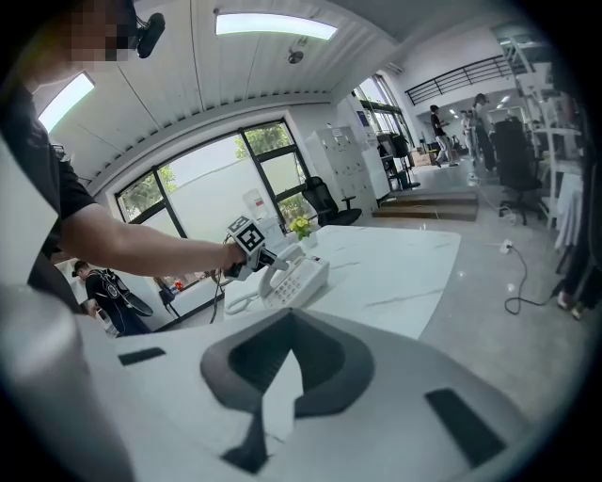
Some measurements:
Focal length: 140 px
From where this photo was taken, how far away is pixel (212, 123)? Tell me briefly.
The range from the camera to pixel (212, 123) is 1.72 m.
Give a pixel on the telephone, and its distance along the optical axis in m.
(299, 279), 0.38 m
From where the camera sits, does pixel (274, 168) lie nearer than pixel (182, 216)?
No.
